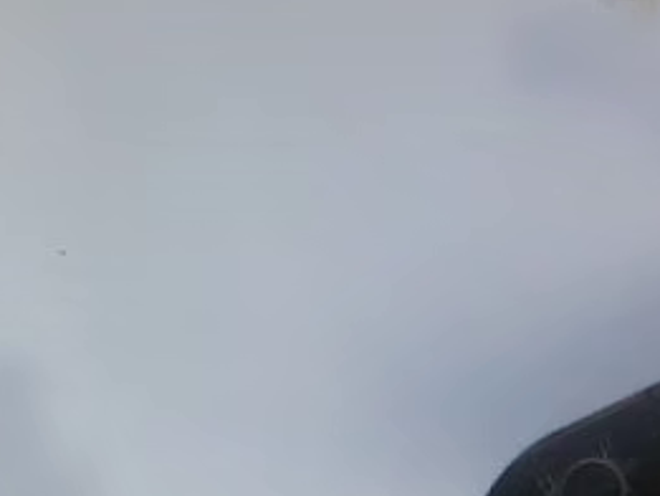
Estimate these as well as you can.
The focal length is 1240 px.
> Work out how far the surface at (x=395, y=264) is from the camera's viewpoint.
369 millimeters
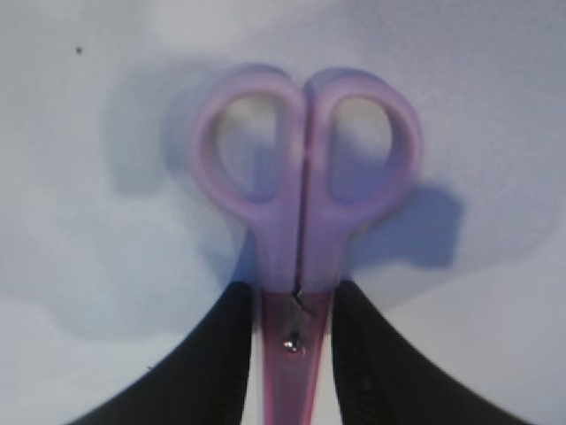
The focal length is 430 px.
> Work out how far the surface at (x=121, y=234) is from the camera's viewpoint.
111 millimeters
